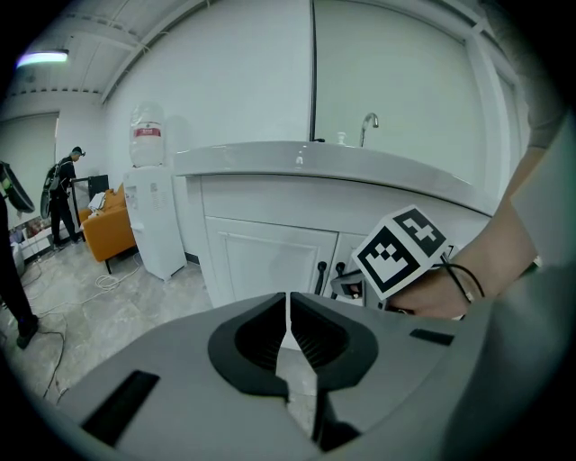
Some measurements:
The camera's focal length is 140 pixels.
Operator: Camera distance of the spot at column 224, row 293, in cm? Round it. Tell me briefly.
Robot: Roughly 37 cm.
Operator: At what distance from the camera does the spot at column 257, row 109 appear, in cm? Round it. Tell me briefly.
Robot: 58 cm.
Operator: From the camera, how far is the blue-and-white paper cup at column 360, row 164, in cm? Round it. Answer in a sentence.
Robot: This image doesn't seem to have a blue-and-white paper cup in it.
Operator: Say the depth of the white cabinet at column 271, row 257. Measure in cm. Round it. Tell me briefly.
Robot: 29 cm from the camera.
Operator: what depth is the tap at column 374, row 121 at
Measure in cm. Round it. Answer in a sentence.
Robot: I'd say 36 cm.
